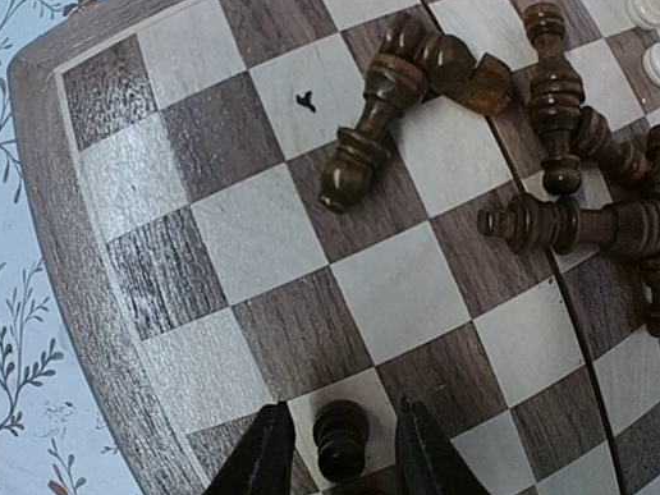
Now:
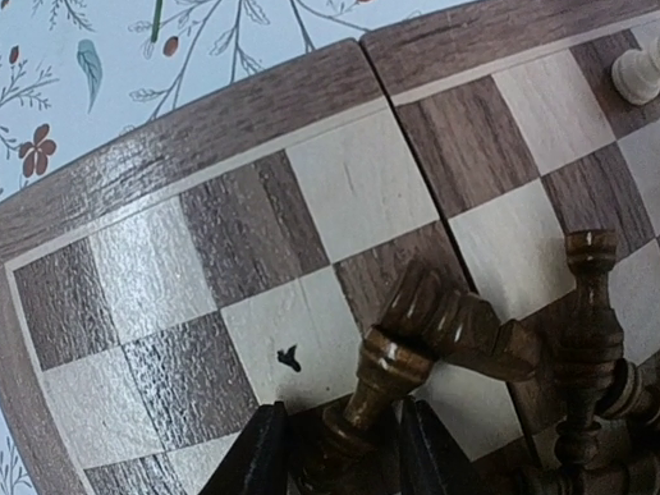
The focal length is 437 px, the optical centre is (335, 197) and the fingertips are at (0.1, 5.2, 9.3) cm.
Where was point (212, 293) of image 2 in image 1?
[243, 58]
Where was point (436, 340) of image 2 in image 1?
[424, 63]
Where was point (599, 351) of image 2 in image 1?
[561, 83]
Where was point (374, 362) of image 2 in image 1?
[377, 72]
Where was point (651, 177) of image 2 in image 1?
out of view
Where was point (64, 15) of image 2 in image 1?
out of view
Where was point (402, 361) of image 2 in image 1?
[399, 67]
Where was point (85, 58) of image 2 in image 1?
out of view
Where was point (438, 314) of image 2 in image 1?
[422, 43]
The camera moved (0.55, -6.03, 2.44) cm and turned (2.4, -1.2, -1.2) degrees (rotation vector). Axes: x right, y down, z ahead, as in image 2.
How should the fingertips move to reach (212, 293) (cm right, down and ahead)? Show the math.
Match in image 1: (243, 58)
Lens distortion: small
Corrected for the turn = (243, 58) rotated by (-2.4, 1.2, 1.2) degrees = (256, 77)
Shift in y = 77 − 293 = -216 px
Pixels from centre = 77 − 197 = -120 px
Depth = (focal length × move down − pixels from centre × move ahead) ÷ shift = (437 × (-6.03) − (-120) × 2.44) ÷ (-216) = (-2635.11 − (-292.8)) ÷ (-216) = -2342.31 ÷ (-216) = 10.8 cm
Right of the camera ≈ -3.2 cm
Down from the camera ≈ 2.5 cm
Offset = (right, down, depth) − fingertips = (-3.2, 2.5, 10.8) − (0.1, 5.2, 9.3) = (-3.3, -2.7, 1.5) cm
Between the fingers? no
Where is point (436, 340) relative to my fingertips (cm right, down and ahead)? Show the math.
Match in image 1: (424, 63)
Lens distortion: small
Corrected for the turn = (424, 63) rotated by (-2.4, 1.2, 1.2) degrees = (435, 84)
Shift in y = 84 − 340 = -256 px
Pixels from centre = 84 − 197 = -113 px
Depth = (focal length × move down − pixels from centre × move ahead) ÷ shift = (437 × (-6.03) − (-113) × 2.44) ÷ (-256) = (-2635.11 − (-275.72)) ÷ (-256) = -2359.39 ÷ (-256) = 9.2 cm
Right of the camera ≈ 2.3 cm
Down from the camera ≈ 3.2 cm
Offset = (right, down, depth) − fingertips = (2.3, 3.2, 9.2) − (0.1, 5.2, 9.3) = (2.2, -2.0, -0.1) cm
Between the fingers? no
